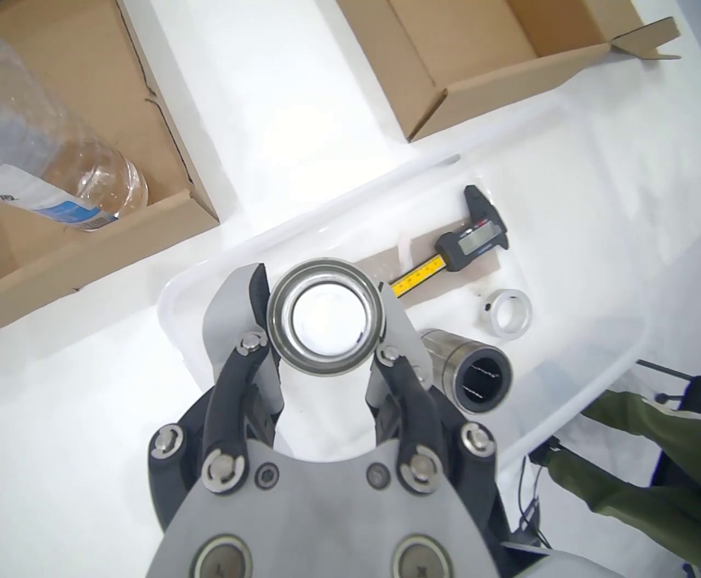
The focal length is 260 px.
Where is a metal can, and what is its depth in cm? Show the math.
Pixel: (325, 307)
Opposite edges: (267, 316), (384, 316)
Apparent span = 384 − 267 = 117 px
Real span ≈ 4.6 cm
Distance = focal length × real span ÷ apparent span = 260 × 4.6 ÷ 117 = 10.2 cm
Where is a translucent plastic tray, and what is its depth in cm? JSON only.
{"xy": [539, 165], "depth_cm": 27.2}
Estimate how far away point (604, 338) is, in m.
0.291
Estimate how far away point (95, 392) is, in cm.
20.8
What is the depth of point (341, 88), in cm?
23.8
